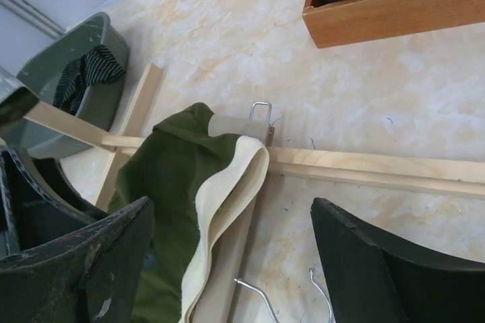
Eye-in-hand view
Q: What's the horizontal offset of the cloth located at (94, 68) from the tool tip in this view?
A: Left by 21.1 cm
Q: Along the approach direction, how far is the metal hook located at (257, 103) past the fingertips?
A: 18.0 cm
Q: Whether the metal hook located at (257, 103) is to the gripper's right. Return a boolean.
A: True
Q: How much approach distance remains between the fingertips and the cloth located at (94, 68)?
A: 29.8 cm
